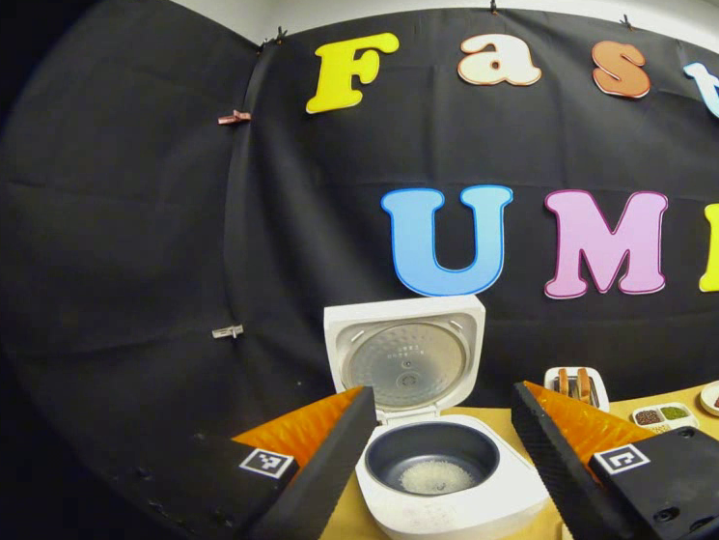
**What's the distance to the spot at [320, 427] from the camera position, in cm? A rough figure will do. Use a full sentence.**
Seen from the camera, the spot at [320, 427] lies at a depth of 11 centimetres.

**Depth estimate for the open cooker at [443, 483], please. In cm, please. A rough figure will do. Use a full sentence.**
The open cooker at [443, 483] has a depth from the camera of 39 centimetres.

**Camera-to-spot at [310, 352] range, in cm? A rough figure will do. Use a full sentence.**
Looking through the camera, the spot at [310, 352] is about 90 centimetres away.

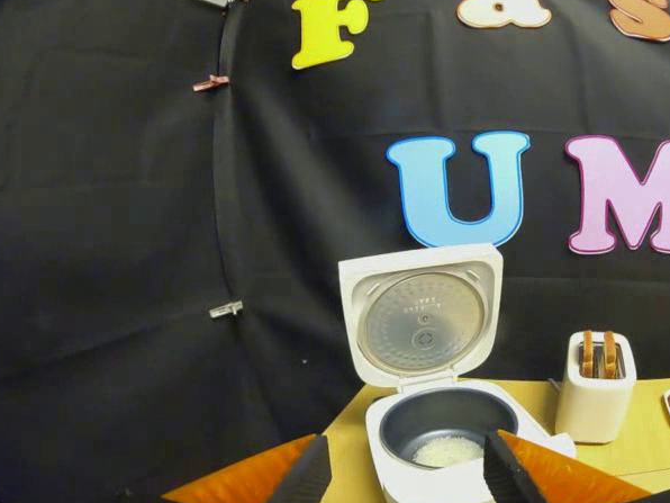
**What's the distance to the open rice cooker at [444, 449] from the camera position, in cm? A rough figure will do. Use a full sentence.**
Seen from the camera, the open rice cooker at [444, 449] lies at a depth of 49 centimetres.

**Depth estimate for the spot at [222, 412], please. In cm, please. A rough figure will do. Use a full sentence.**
The spot at [222, 412] has a depth from the camera of 91 centimetres.

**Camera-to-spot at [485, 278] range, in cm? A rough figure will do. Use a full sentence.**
Looking through the camera, the spot at [485, 278] is about 48 centimetres away.

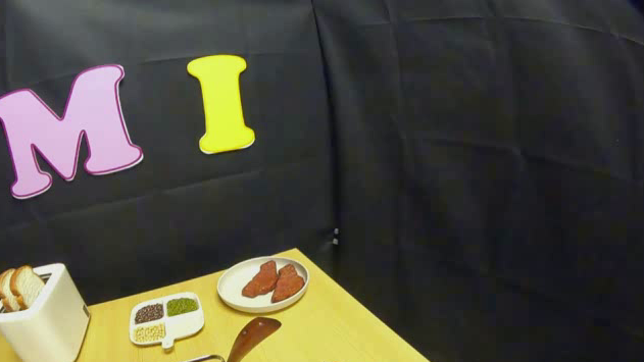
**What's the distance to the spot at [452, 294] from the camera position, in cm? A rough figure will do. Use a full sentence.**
Seen from the camera, the spot at [452, 294] lies at a depth of 82 centimetres.

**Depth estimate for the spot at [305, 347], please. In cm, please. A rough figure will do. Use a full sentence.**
The spot at [305, 347] has a depth from the camera of 48 centimetres.

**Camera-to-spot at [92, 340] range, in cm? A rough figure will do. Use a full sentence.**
Looking through the camera, the spot at [92, 340] is about 47 centimetres away.

